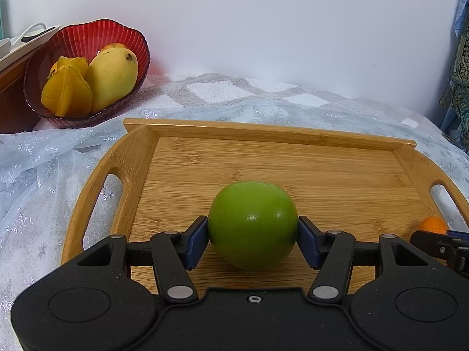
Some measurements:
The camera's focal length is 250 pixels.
how wide is the green apple, more than 2.6 cm? Yes or no?
yes
Of the green apple and the starfruit @ (66, 94), which is a longer way from the camera?
the starfruit
